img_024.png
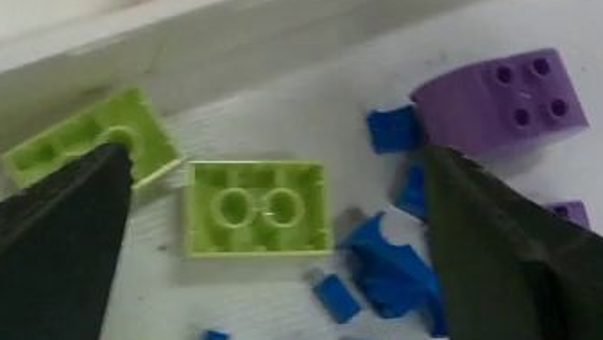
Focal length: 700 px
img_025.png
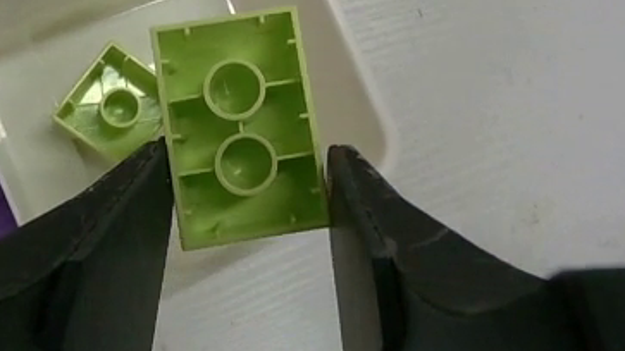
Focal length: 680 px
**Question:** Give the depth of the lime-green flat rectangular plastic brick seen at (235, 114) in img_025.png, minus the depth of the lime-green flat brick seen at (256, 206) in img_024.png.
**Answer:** -9 centimeters.

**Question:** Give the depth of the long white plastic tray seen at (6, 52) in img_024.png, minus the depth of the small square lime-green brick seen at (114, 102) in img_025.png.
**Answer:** -3 centimeters.

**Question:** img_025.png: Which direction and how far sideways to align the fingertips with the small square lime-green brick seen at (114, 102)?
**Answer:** 5 centimeters to the left.

